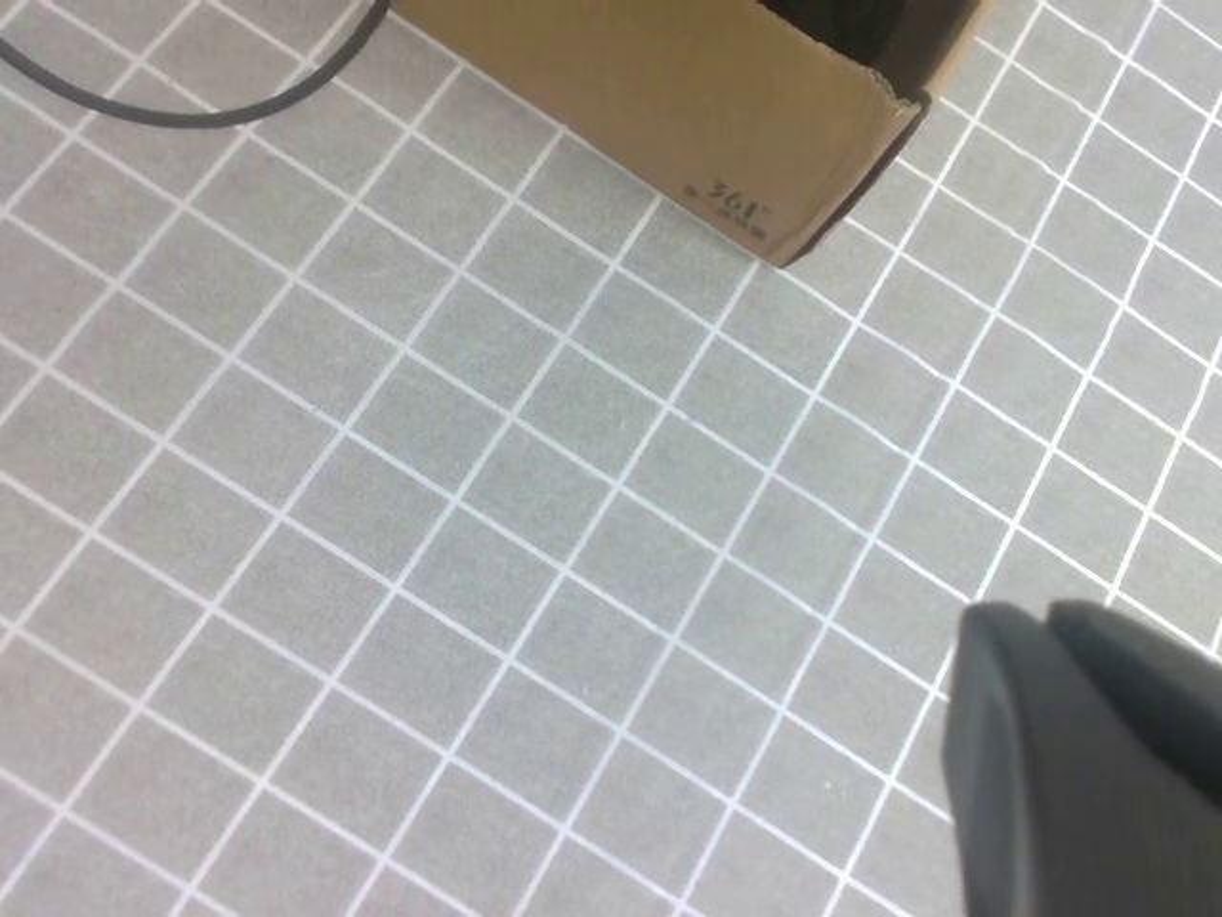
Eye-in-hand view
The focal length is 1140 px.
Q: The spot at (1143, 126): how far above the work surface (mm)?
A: Its height is 0 mm.
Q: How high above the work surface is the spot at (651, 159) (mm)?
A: It's 19 mm up.
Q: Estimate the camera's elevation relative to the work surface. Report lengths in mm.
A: The camera is at 414 mm.
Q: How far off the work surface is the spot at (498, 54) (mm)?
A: Its height is 18 mm.
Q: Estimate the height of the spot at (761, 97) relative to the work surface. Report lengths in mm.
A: It's 90 mm up.
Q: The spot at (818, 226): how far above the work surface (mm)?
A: Its height is 43 mm.
